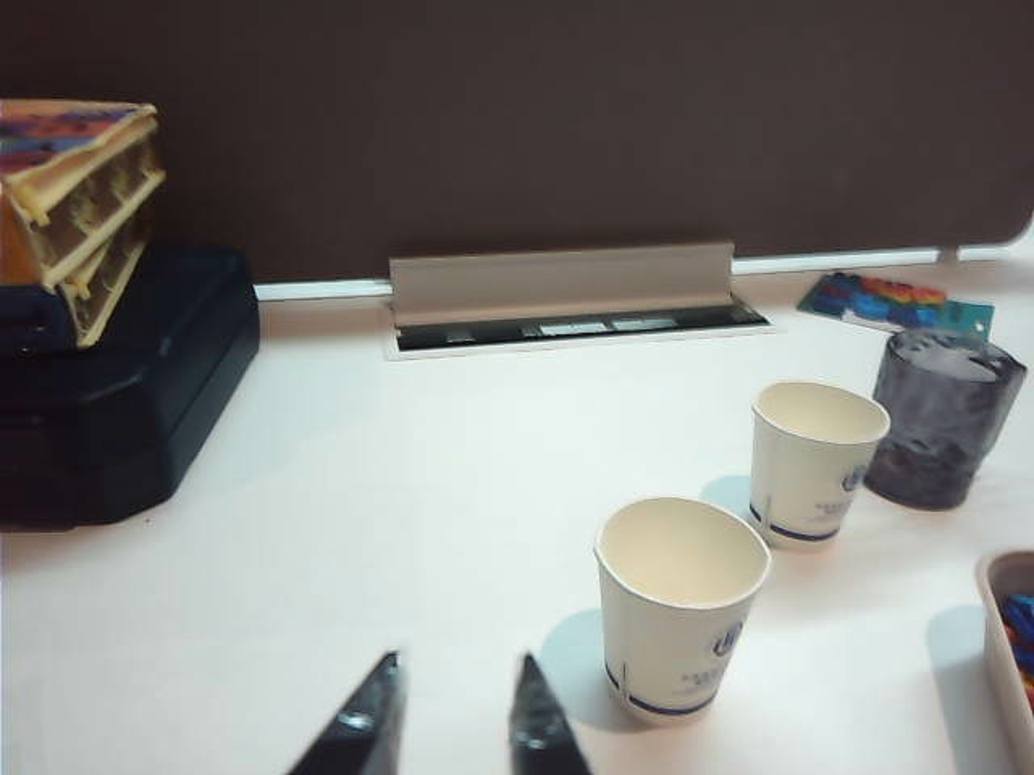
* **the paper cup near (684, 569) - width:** 0.062 m.
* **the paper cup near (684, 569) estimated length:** 0.100 m.
